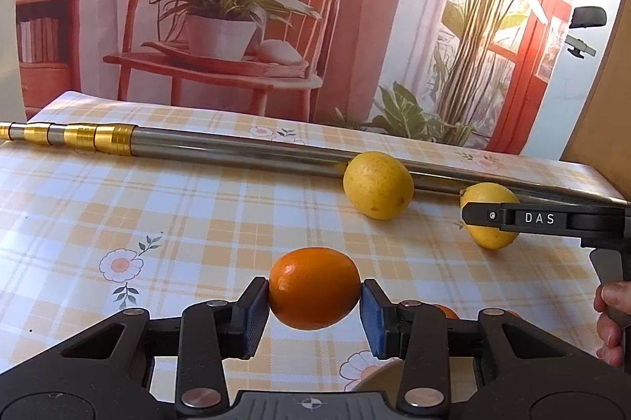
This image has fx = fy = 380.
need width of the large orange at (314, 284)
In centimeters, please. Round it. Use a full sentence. Edge to edge, the large orange at (314, 284) spans 3 cm.
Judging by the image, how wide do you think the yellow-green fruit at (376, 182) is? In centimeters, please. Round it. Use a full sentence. The span of the yellow-green fruit at (376, 182) from edge to edge is 6 cm.
